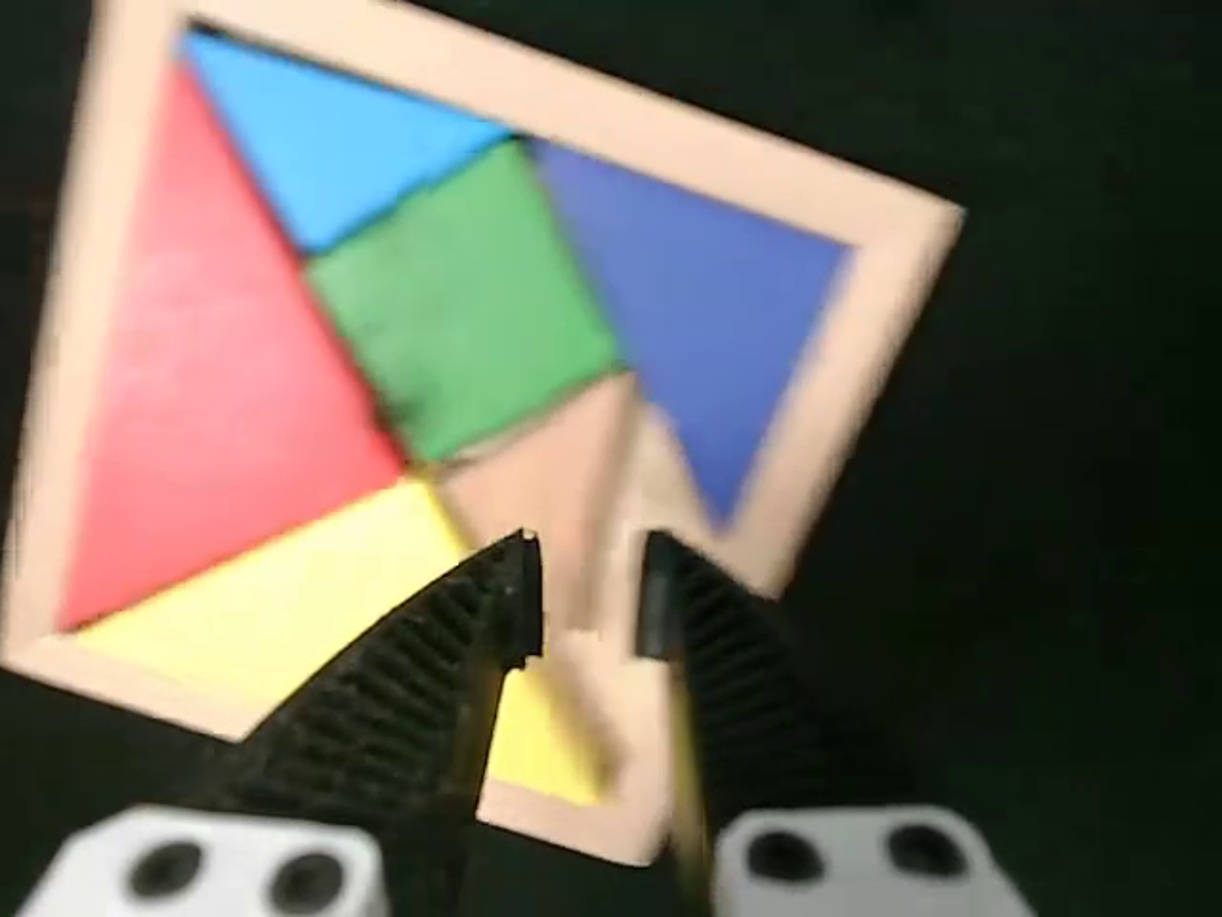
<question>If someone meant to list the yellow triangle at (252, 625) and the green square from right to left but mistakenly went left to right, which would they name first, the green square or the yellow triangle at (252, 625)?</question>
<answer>The yellow triangle.</answer>
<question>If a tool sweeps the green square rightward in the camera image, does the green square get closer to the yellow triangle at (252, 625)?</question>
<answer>No.</answer>
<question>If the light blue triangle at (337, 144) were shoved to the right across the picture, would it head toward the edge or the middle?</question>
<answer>The middle.</answer>
